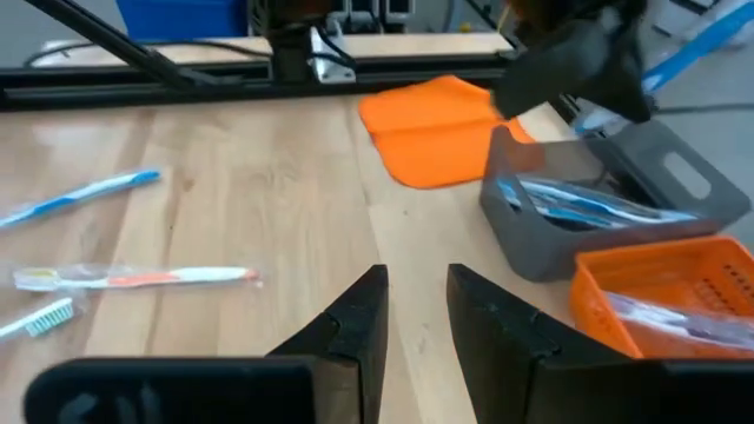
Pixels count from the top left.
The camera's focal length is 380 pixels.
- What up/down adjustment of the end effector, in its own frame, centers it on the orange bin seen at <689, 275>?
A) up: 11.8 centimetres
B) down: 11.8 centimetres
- B
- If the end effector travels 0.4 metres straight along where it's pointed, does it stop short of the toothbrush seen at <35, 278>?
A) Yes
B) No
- B
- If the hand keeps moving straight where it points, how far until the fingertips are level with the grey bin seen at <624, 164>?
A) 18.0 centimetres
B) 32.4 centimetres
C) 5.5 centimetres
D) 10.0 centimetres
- B
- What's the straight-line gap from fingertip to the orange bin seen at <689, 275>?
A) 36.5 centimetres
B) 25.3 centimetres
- A
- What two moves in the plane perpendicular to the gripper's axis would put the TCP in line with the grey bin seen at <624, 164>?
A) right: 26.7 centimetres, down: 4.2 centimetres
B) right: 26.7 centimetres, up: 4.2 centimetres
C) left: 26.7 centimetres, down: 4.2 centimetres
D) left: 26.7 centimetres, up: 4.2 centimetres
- A
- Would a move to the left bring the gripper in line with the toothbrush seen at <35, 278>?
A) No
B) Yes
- B
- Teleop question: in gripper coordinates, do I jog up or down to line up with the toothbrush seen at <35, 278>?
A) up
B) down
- B
